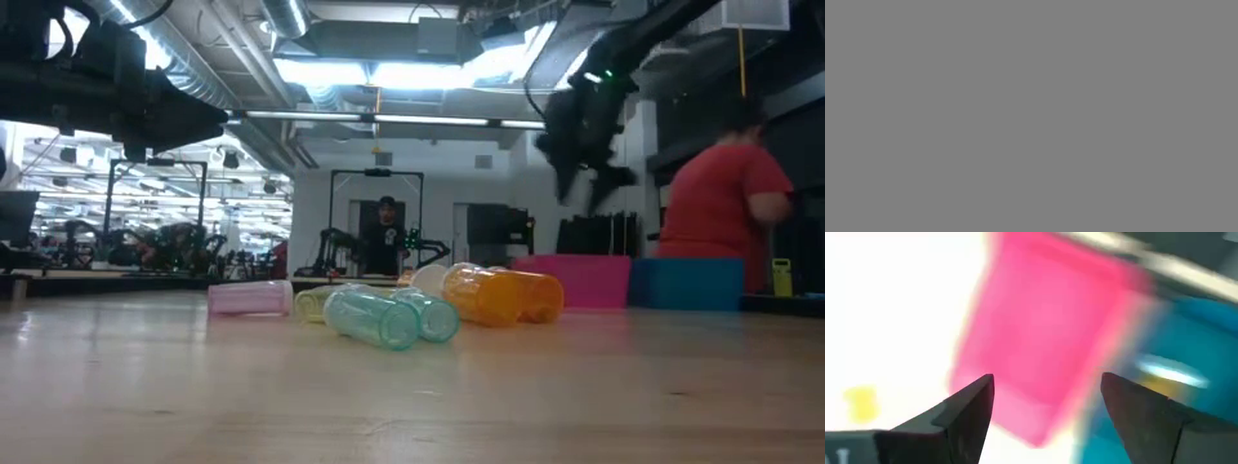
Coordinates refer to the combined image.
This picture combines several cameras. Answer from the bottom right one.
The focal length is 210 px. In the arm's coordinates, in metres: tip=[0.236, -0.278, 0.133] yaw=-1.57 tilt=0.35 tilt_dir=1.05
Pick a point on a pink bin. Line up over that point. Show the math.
Pink bin: at (1048, 406)
Where the gripper would land: (1076, 344)
Offset right in the picture ≈ -0.032 m
Offset up in the picture ≈ -0.081 m
Picture right, in the arm's axes = (cos(yaw), sin(yaw)) = (cos(-1.57), sin(-1.57)) = (0.001, -1.000)
Picture up, in the arm's axes = (-sin(yaw), cos(yaw)) = (1.000, 0.001)
Move = offset right · picture right + offset up · picture up = -0.032 · (0.001, -1.000) + (-0.081) · (1.000, 0.001) = (-0.081, 0.032) m
Target = tip + move = (0.236, -0.278) + (-0.081, 0.032) = (0.155, -0.246) m
Length of the move = √((-0.081)² + 0.032²) = 0.087 m
Lined up to begin with (within 0.02 m)? 0.087 ≥ 0.02, so no
